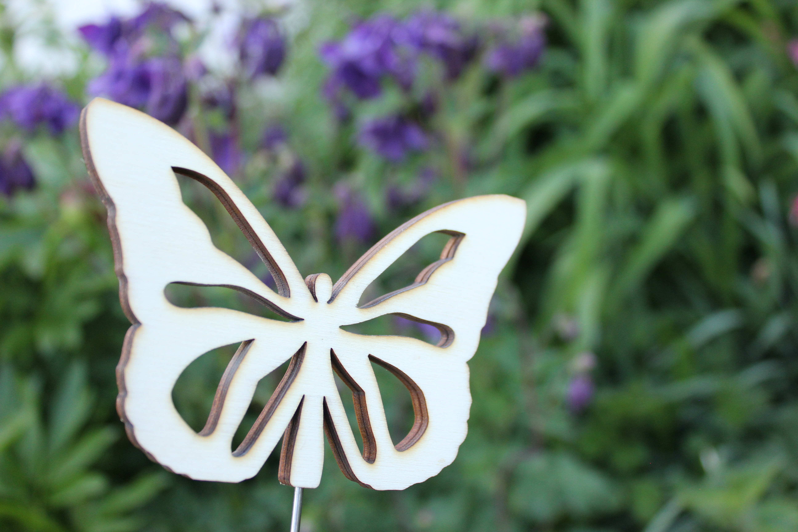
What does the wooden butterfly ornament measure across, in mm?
Roughly 86 mm

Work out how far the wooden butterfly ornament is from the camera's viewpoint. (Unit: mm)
Roughly 175 mm

